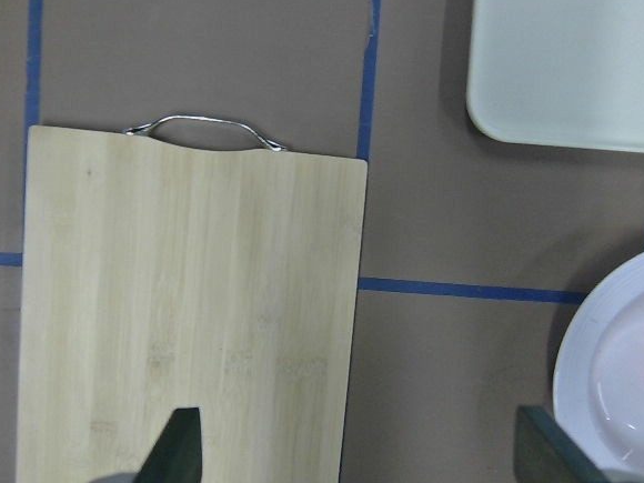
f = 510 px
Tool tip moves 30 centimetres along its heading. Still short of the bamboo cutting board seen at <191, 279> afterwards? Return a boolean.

false

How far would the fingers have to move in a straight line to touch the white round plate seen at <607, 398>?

Looks like 13.6 inches.

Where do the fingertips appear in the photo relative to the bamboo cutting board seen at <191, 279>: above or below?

In the photo, the fingertips are below the bamboo cutting board seen at <191, 279>.

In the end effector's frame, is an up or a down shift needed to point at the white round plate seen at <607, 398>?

Go down.

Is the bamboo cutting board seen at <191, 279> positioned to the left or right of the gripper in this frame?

I'd say left.

